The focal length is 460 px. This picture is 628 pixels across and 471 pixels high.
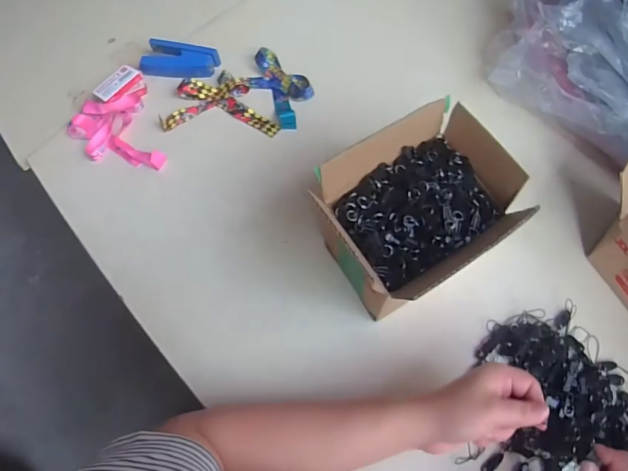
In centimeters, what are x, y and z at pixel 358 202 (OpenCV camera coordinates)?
(4.0, -2.9, 41.0)

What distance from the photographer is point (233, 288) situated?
476mm

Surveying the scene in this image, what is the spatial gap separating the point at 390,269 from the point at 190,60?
0.425m

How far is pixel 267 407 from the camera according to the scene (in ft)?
1.188

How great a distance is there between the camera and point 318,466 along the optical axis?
34.9 centimetres

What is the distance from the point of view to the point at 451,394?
33.5 centimetres

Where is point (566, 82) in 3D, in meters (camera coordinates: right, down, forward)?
(0.352, -0.198, 0.527)

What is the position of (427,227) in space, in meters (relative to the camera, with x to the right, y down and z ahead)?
(0.098, -0.007, 0.386)

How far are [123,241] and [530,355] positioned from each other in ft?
1.555

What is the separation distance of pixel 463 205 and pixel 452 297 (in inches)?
4.56

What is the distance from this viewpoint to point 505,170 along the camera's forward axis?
385 mm

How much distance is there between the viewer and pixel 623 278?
423mm

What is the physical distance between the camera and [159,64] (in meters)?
0.606

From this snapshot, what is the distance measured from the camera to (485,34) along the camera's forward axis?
2.090ft

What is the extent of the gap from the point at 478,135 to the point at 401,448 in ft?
0.905

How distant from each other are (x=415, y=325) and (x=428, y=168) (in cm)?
15.6

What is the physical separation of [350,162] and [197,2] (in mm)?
485

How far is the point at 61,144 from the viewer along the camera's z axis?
1.889 ft
